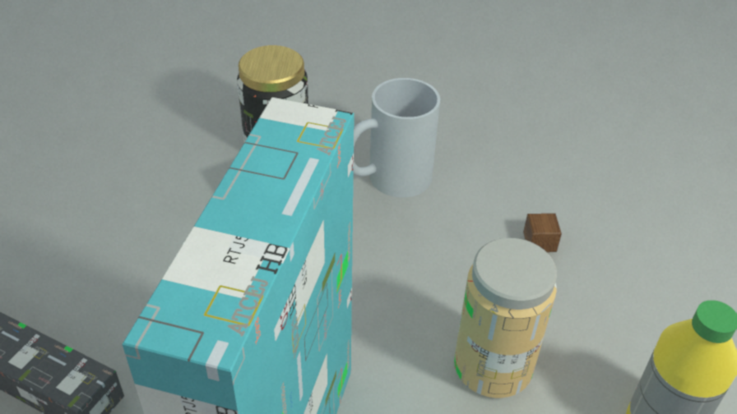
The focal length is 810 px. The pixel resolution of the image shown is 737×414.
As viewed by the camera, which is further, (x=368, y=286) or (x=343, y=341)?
(x=368, y=286)

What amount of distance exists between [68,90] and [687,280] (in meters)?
0.759

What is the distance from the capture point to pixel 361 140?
3.156 ft

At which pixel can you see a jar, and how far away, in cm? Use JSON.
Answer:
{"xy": [504, 316], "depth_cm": 62.9}

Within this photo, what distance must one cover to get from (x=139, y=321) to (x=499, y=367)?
0.363 metres

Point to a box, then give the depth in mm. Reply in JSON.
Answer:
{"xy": [260, 280], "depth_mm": 420}

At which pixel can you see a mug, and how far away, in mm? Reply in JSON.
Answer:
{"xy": [401, 136], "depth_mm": 834}

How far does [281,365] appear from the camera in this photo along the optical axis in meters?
0.473

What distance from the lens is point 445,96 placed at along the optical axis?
102.8 centimetres

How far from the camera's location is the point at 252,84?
859 millimetres

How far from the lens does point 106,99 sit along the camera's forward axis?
1008 mm

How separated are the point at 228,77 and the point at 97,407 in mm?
503

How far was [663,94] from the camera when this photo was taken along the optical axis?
3.415 feet

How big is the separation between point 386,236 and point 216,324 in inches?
18.20

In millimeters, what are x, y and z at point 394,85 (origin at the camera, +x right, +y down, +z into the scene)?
(28, -130, 869)

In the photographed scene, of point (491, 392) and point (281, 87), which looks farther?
point (281, 87)

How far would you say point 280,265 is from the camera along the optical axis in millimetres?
428

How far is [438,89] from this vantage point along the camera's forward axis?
1039 millimetres

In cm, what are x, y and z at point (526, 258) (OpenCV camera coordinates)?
(12.5, 4.1, 64.6)

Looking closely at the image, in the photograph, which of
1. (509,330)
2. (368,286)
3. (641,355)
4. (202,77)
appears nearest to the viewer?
(509,330)

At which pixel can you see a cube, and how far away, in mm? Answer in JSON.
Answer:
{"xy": [543, 231], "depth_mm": 820}
